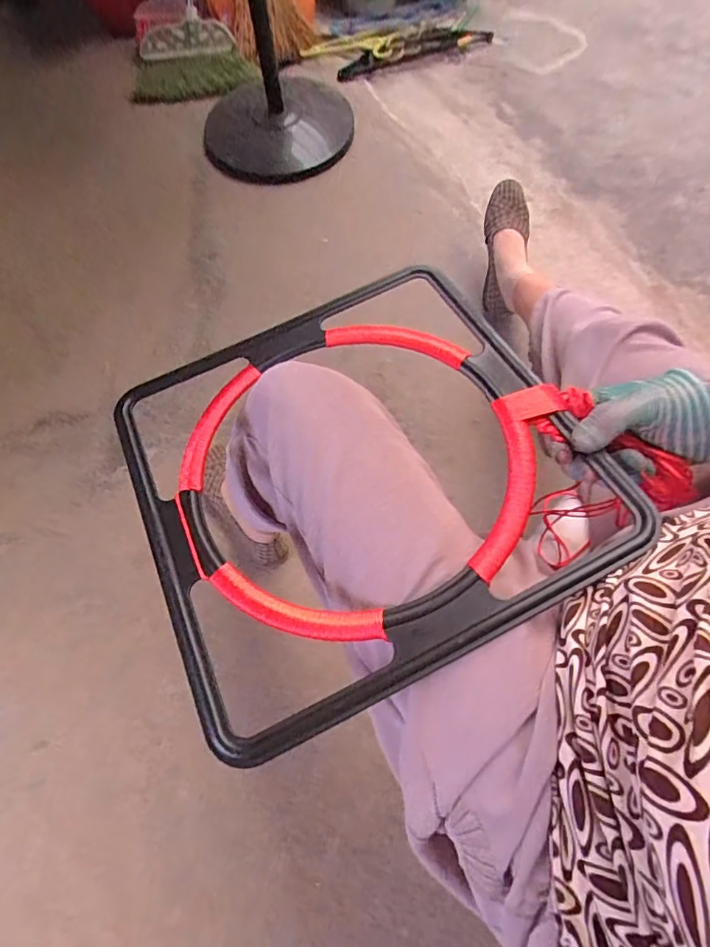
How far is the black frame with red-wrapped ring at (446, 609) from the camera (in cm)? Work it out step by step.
Endpoints: (202, 732), (643, 494)
Physical size ≈ 39.2 cm
Size in the image = √((643 − 202)² + (732 − 494)²) = 501 px
Focal length ≈ 510 px
Distance from the camera = focal length × physical size / size in the image = 510 × 39.2 / 501 = 39.9 cm
